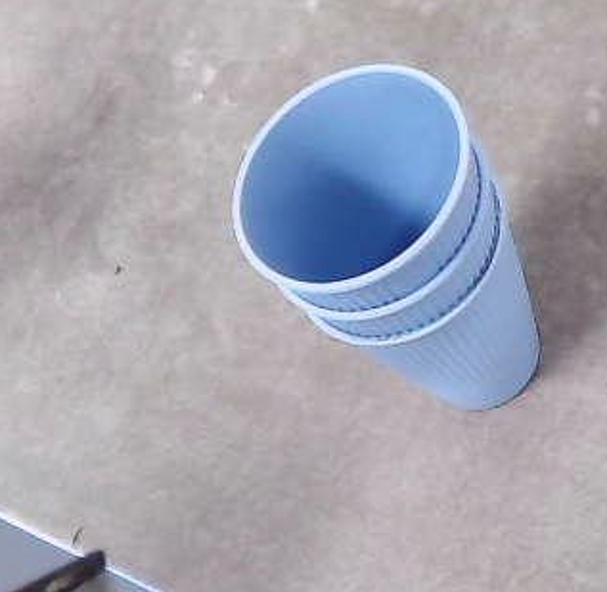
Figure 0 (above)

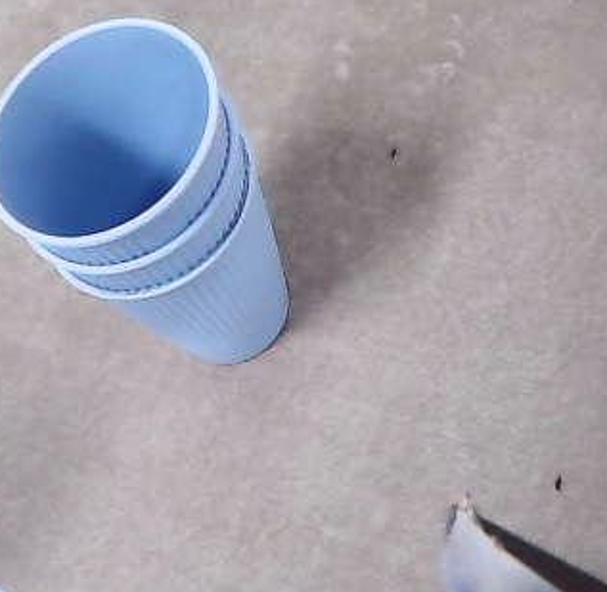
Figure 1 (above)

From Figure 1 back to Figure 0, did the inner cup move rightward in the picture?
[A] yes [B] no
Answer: A
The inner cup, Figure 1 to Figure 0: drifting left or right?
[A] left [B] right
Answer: B
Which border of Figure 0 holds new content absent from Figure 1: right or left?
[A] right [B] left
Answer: B
